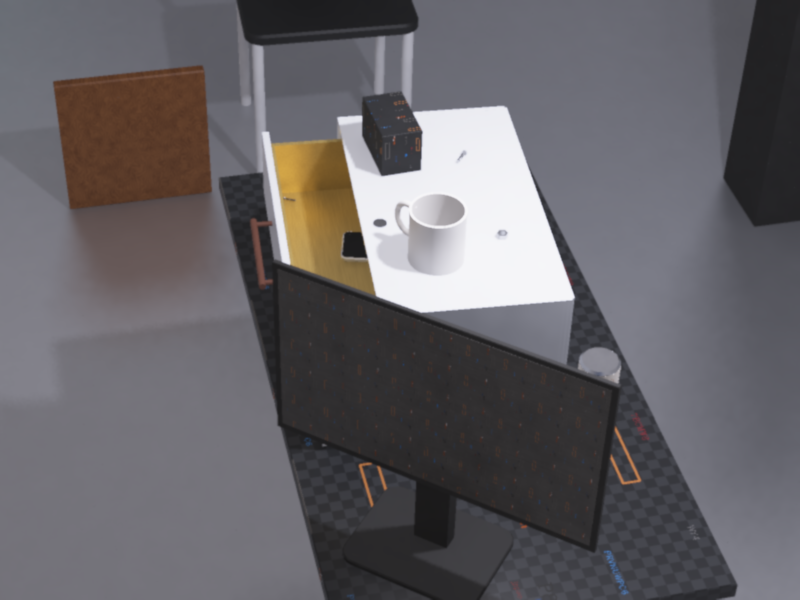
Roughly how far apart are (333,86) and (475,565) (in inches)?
99.58

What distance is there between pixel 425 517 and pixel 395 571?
9.0cm

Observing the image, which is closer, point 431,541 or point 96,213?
point 431,541

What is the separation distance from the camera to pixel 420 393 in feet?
7.464

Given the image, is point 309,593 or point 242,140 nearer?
point 309,593

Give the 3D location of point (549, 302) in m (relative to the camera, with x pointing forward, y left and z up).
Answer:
(2.474, -0.223, -0.004)

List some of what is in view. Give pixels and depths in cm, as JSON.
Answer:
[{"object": "box", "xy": [392, 133], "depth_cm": 265.7}, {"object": "mug", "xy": [435, 232], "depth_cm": 245.9}]

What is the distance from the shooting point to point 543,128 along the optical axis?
15.117 ft

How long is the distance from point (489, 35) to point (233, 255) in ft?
4.156

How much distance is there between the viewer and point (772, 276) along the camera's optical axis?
414.0cm

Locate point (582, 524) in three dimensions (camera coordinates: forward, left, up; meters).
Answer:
(2.273, -0.250, -0.308)

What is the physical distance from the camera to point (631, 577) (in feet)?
8.012

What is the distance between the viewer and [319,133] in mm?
4564

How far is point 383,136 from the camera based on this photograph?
2650 mm

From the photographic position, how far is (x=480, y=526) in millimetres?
2497

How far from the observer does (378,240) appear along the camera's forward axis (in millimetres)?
2575

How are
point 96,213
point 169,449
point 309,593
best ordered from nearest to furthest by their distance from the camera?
point 309,593 → point 169,449 → point 96,213

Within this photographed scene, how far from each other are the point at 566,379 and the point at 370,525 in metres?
0.508
